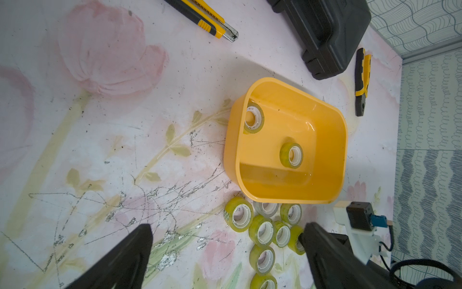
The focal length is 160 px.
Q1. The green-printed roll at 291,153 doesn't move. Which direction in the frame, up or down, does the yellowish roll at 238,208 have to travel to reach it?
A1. up

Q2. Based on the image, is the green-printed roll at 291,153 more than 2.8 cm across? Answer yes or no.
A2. yes

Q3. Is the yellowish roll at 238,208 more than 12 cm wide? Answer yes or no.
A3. no

